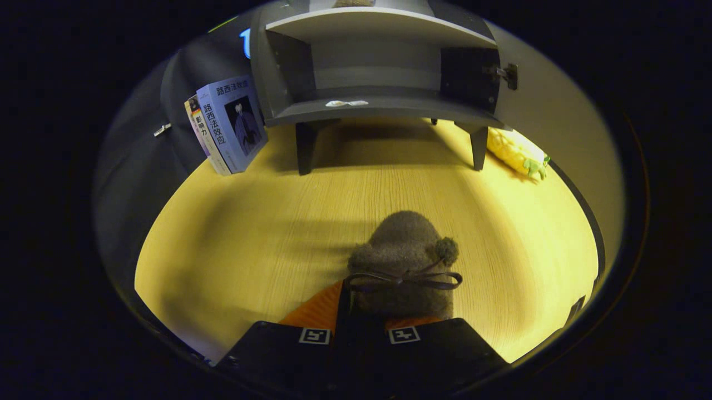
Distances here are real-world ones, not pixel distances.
The spot at <238, 94> and the spot at <442, 171>: distance? No need to be exact.

About 18 inches, straight-line.

How far away does the spot at <238, 94> sit from the point where this was shot? No need to be exact.

Roughly 10 inches from the viewpoint.

Compute the depth of the fuzzy brown shoe near <403, 261> in camera coordinates. No need to be exact.

Somewhere near 5 inches.

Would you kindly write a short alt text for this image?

A wrist-camera view of a gripper at a fuzzy brown item with a thin bow, with a dark shelf unit and books beyond.

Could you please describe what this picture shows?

A fisheye view shows a gripper with black-and-white markers near a fuzzy brown item on a light wood-grain surface, with a dark shelf unit behind, upright books on the left and something yellow and green on the right.

Please estimate how far the fuzzy brown shoe near <403, 261> lies from the spot at <394, 111>. No need to be exact.

~8 inches

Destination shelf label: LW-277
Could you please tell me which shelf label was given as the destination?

LW-277

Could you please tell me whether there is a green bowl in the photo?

No, there isn't.

